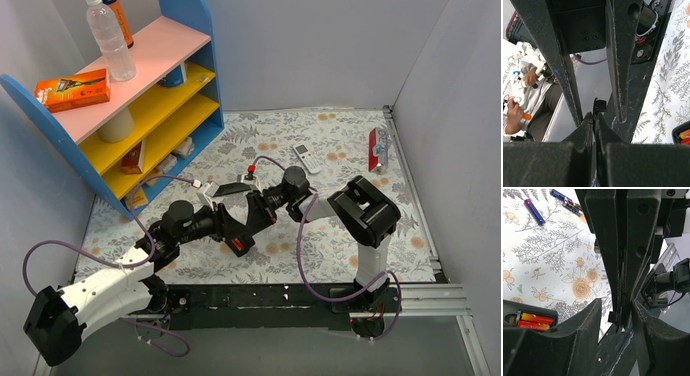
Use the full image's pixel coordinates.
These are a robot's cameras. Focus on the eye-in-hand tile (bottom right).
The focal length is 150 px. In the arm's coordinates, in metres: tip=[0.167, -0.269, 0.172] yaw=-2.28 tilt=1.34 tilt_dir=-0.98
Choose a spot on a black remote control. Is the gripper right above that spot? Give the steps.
Black remote control: at (507, 310)
Spot straight below the gripper: (616, 302)
Error right in the image ≈ -0.059 m
Error up in the image ≈ 0.000 m
Image right, in the arm's axes = (cos(yaw), sin(yaw)) = (cos(-2.28), sin(-2.28)) = (-0.651, -0.759)
Image up, in the arm's axes = (-sin(yaw), cos(yaw)) = (0.759, -0.651)
Move = error right × image right + error up × image up = -0.059 × (-0.651, -0.759) + 0.000 × (0.759, -0.651) = (0.038, 0.045) m
New position = tip + move = (0.167, -0.269) + (0.038, 0.045) = (0.205, -0.224) m
Length of the move = √(0.038² + 0.045²) = 0.059 m
Lined up (within 0.02 m)? 0.059 ≥ 0.02, so no
